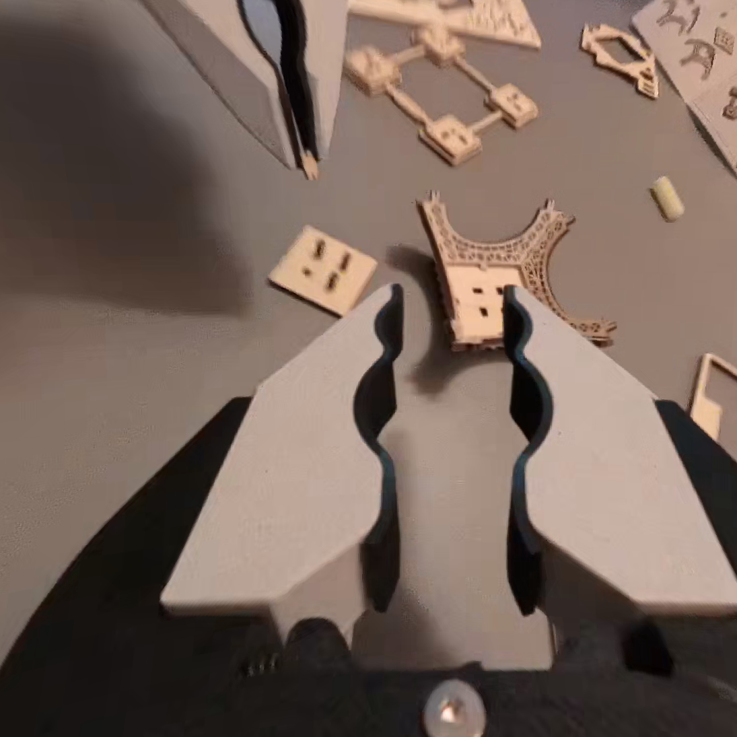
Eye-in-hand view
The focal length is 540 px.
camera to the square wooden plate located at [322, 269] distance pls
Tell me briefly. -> Close to 8.6 in.
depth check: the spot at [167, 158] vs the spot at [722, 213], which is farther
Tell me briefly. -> Probably the spot at [722, 213].
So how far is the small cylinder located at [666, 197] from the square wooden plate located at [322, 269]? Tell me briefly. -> Somewhere around 8.2 in.
